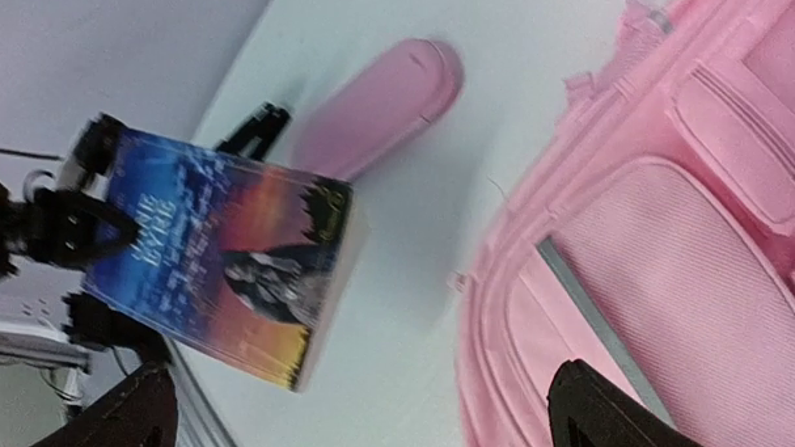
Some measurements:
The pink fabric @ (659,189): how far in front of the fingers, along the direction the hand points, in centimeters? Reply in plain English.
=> Only counting the approach direction, the pink fabric @ (659,189) is forward of the fingertip plane by 13.0 centimeters.
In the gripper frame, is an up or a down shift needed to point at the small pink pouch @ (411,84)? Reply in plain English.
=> In the gripper frame, pointing straight at the small pink pouch @ (411,84) requires the gripper to move down.
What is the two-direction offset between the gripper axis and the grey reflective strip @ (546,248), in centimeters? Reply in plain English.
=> The alignment correction needed for the grey reflective strip @ (546,248) in the gripper's frame is 10.4 centimeters to the right and 6.7 centimeters down.
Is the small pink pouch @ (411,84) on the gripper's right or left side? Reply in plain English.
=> From the hand's current position, the small pink pouch @ (411,84) is to the right.
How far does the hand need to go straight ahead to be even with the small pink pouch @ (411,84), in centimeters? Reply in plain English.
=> The approach-axis offset between the TCP and the small pink pouch @ (411,84) is 38.3 centimeters.
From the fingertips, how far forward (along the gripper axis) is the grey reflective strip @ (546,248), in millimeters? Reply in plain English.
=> The grey reflective strip @ (546,248) lies ahead of the gripper tips, along the gripper axis, by 139 millimeters.
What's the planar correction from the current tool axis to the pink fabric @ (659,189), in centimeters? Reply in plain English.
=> The alignment correction needed for the pink fabric @ (659,189) in the gripper frame is 16.6 centimeters to the right and 2.4 centimeters down.
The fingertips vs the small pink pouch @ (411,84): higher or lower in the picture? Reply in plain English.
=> In the picture, the fingertips appear lower than the small pink pouch @ (411,84).
